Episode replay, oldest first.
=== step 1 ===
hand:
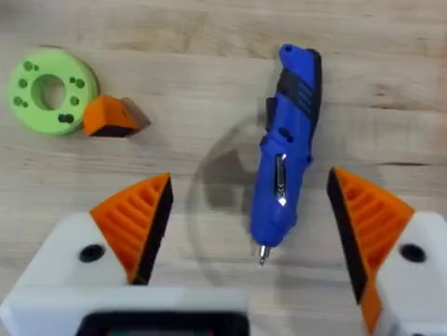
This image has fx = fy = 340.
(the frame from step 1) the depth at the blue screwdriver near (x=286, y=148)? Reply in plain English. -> The range from the camera to the blue screwdriver near (x=286, y=148) is 0.333 metres.
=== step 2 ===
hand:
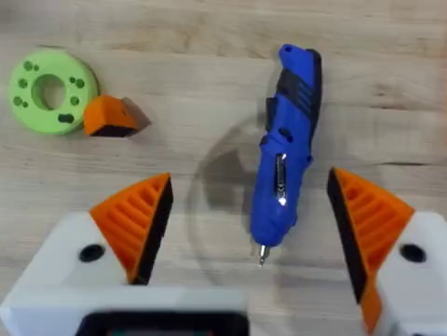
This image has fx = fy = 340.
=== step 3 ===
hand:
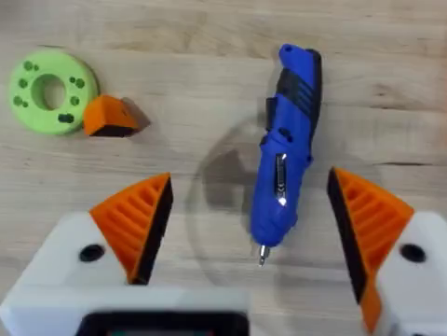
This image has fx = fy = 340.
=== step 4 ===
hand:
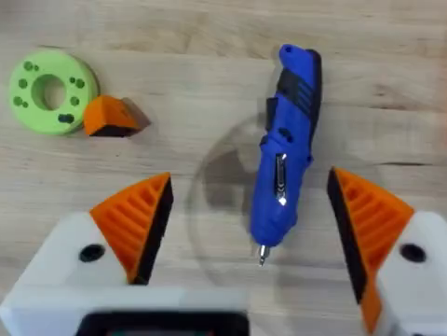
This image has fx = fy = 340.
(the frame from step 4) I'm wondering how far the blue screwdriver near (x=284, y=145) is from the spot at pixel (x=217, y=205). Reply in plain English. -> Going straight from the spot at pixel (x=217, y=205) to the blue screwdriver near (x=284, y=145) covers 0.107 metres.
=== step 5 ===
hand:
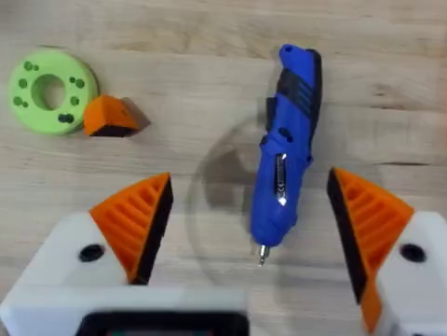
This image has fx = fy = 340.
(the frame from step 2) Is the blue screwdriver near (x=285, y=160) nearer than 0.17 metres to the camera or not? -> no
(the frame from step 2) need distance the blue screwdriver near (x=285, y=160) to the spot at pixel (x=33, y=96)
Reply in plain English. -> As the crow flies, the blue screwdriver near (x=285, y=160) to the spot at pixel (x=33, y=96) is 0.274 metres.
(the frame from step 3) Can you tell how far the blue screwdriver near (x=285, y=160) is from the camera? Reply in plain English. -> The depth of the blue screwdriver near (x=285, y=160) is 0.333 metres.
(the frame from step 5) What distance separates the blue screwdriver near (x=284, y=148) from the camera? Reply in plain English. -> The blue screwdriver near (x=284, y=148) lies at roughly 0.334 metres from the camera.
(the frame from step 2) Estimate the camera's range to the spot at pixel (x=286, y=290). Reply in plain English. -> The distance from the camera to the spot at pixel (x=286, y=290) comes out to 0.387 metres.
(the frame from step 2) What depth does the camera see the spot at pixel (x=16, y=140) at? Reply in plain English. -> The camera is separated from the spot at pixel (x=16, y=140) by 0.394 metres.
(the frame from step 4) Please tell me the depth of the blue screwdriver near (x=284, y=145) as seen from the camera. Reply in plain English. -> Measured from the camera, the blue screwdriver near (x=284, y=145) is 0.334 metres away.
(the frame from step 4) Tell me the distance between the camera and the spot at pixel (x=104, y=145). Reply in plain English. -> The depth at the spot at pixel (x=104, y=145) is 0.388 metres.
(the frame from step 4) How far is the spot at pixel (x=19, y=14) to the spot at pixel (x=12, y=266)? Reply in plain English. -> As the crow flies, the spot at pixel (x=19, y=14) to the spot at pixel (x=12, y=266) is 0.283 metres.
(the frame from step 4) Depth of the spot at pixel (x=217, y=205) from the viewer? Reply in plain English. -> Relative to the camera, the spot at pixel (x=217, y=205) sits at a depth of 0.385 metres.
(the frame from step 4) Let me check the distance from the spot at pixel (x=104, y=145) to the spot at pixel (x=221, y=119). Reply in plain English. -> The real-world distance between the spot at pixel (x=104, y=145) and the spot at pixel (x=221, y=119) is approximately 0.134 metres.
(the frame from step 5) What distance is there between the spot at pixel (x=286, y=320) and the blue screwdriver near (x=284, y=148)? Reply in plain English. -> distance from the spot at pixel (x=286, y=320) to the blue screwdriver near (x=284, y=148) is roughly 0.203 metres
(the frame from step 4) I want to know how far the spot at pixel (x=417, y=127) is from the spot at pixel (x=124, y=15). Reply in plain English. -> From the spot at pixel (x=417, y=127) to the spot at pixel (x=124, y=15) it is 0.345 metres.
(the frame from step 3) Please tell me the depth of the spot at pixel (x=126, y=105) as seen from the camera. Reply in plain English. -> The depth of the spot at pixel (x=126, y=105) is 0.383 metres.
